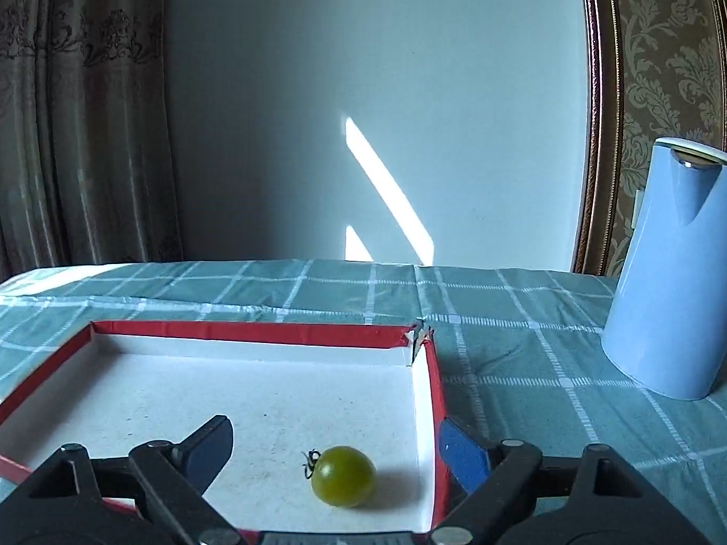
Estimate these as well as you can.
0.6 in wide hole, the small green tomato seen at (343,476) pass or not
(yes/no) No.
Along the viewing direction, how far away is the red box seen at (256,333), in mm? The camera is 332 mm from the red box seen at (256,333).
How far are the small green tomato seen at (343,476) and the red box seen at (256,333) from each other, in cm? Just about 17.2 cm.
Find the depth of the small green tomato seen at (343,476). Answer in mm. Approximately 194 mm.
